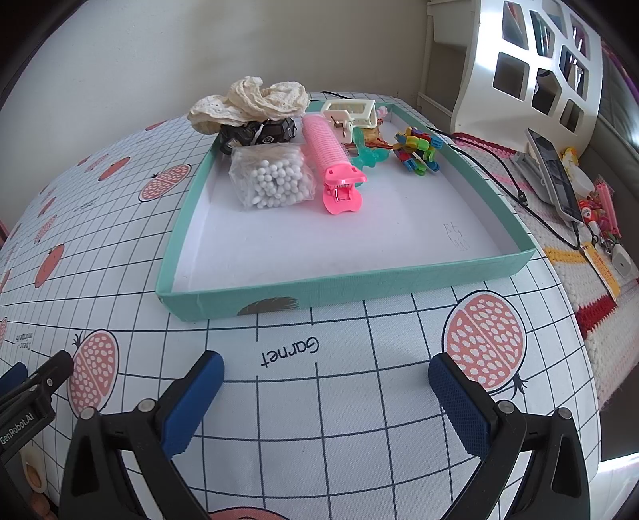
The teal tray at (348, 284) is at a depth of 115 millimeters.
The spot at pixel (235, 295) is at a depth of 107 millimeters.
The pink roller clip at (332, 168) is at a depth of 154 millimeters.
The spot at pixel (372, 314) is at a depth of 130 millimeters.
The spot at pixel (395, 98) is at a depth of 409 millimeters.
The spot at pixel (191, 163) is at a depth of 238 millimeters.
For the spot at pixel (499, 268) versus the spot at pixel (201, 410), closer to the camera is the spot at pixel (201, 410).
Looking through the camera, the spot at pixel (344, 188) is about 169 millimeters away.
